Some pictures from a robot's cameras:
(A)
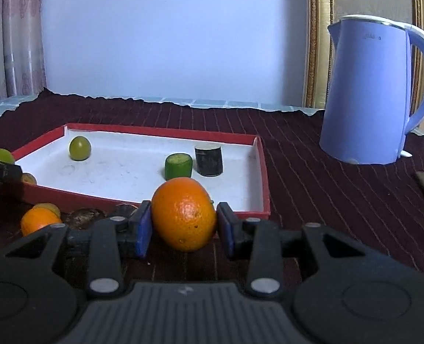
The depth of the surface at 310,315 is 0.050 meters.
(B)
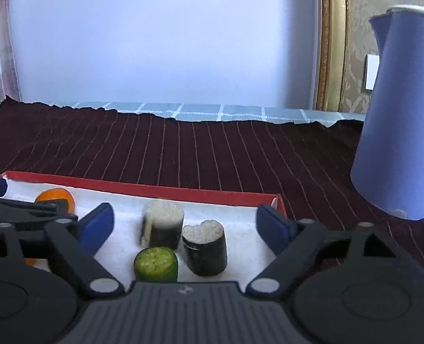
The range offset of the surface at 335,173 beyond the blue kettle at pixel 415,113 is 0.123 meters.
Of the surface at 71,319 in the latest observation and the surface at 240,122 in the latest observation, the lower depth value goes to the surface at 71,319 in the latest observation.
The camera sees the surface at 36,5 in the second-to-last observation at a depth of 0.950 meters.
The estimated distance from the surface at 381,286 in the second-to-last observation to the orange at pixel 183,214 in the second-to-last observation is 0.087 meters.
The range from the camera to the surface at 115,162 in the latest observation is 0.357 meters.
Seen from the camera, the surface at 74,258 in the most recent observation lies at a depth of 0.066 meters.
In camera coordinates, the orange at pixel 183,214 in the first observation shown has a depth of 0.121 meters.
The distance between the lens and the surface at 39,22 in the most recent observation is 0.793 meters.
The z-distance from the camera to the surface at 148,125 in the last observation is 0.471 meters.
